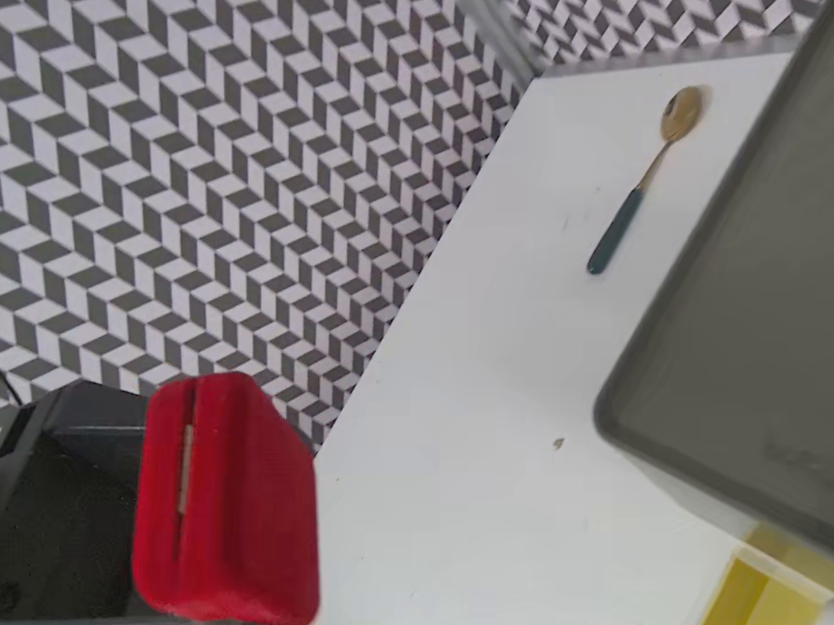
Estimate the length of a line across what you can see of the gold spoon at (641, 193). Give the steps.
Actual size ≈ 18.7 cm
Edges: (602, 271), (696, 86)
Size in the image = √((696 - 602)² + (271 - 86)²) = 208 px
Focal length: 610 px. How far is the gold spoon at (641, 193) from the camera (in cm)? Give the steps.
Depth = focal length × actual size / size in the image = 610 × 18.7 / 208 = 54.8 cm
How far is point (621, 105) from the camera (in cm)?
61.8
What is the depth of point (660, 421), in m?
0.203
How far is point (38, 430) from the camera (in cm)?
19.5
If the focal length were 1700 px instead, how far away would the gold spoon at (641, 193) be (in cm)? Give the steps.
Depth = focal length × actual size / size in the image = 1700 × 18.7 / 208 = 152.8 cm
